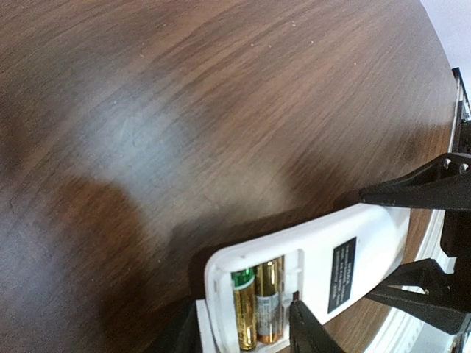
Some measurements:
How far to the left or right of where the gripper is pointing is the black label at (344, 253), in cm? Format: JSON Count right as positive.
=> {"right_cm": 4.3}
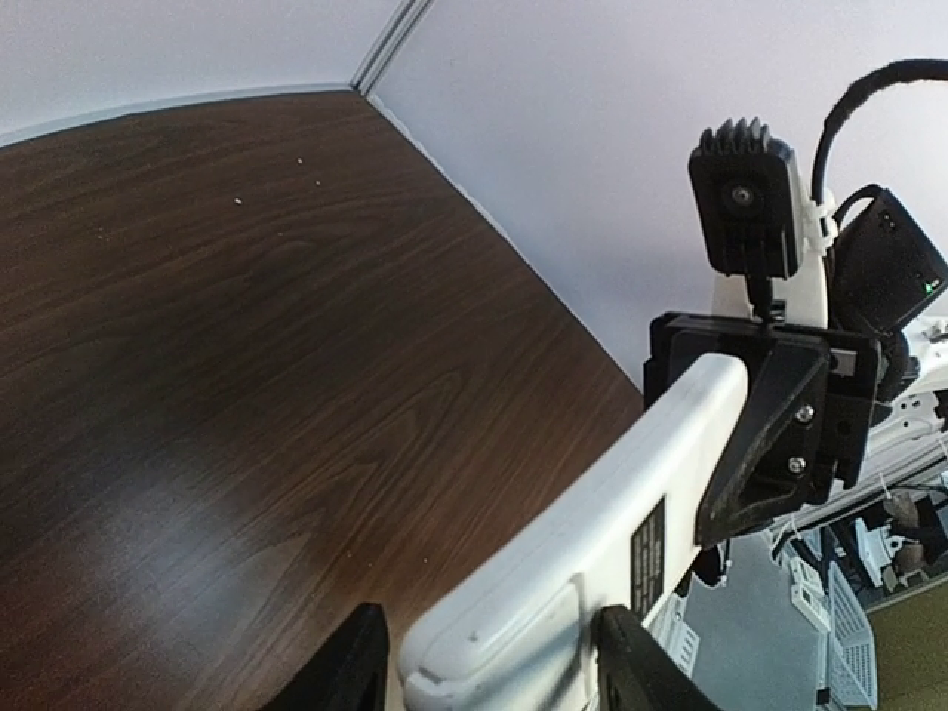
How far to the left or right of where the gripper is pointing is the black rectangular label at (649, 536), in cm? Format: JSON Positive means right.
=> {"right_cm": 3.4}
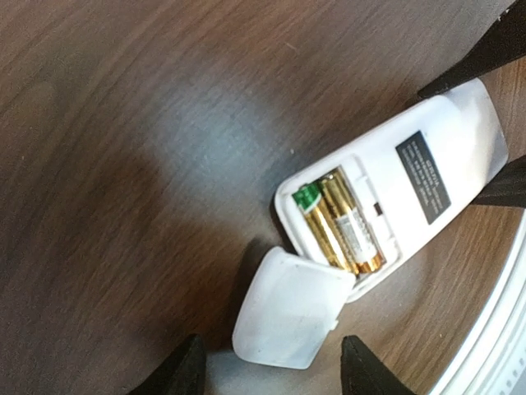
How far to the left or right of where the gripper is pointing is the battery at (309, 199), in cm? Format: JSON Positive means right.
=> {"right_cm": 1.3}
